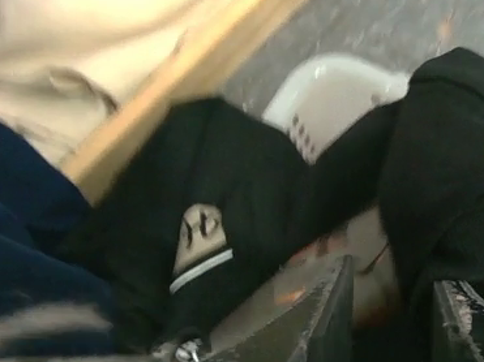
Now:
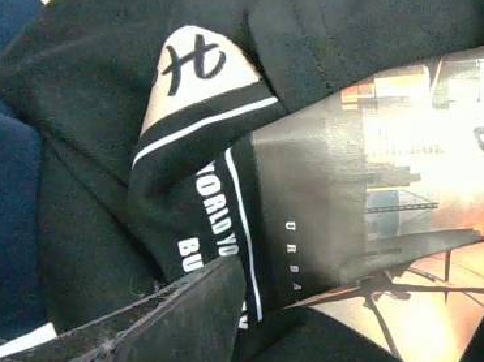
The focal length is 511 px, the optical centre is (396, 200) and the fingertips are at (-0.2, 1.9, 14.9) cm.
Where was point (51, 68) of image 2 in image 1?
[109, 240]
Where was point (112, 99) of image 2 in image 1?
[151, 256]
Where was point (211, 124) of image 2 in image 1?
[209, 263]
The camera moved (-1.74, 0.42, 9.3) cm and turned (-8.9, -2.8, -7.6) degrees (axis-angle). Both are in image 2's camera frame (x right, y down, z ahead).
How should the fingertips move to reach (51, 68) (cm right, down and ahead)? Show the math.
Match in image 1: (109, 240)
Lens distortion: small
With the camera's turn undone = (109, 240) rotated by (8.9, 2.8, 7.6) degrees = (142, 125)
Parallax in x = 142 − 51 = 91 px
Pixels from centre = 142 − 396 = -254 px
Depth = (focal length × move right − pixels from centre × move ahead) ÷ parallax = (511 × (-1.74) − (-254) × 9.3) ÷ 91 = (-889.14 − (-2362.2)) ÷ 91 = 1473.06 ÷ 91 = 16.2 cm
Right of the camera ≈ -11.1 cm
Down from the camera ≈ -4.3 cm
From the fingertips = (right, down, depth) − fingertips = (-11.1, -4.3, 16.2) − (-0.2, 1.9, 14.9) = (-10.9, -6.2, 1.3) cm
Between the fingers? no
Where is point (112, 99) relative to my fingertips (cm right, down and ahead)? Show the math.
Match in image 1: (151, 256)
Lens distortion: small
With the camera's turn undone = (151, 256) rotated by (8.9, 2.8, 7.6) degrees = (181, 146)
Parallax in x = 181 − 112 = 69 px
Pixels from centre = 181 − 396 = -215 px
Depth = (focal length × move right − pixels from centre × move ahead) ÷ parallax = (511 × (-1.74) − (-215) × 9.3) ÷ 69 = (-889.14 − (-1999.5)) ÷ 69 = 1110.36 ÷ 69 = 16.1 cm
Right of the camera ≈ -9.1 cm
Down from the camera ≈ -3.2 cm
From the fingertips = (right, down, depth) − fingertips = (-9.1, -3.2, 16.1) − (-0.2, 1.9, 14.9) = (-8.9, -5.1, 1.2) cm
Between the fingers? no
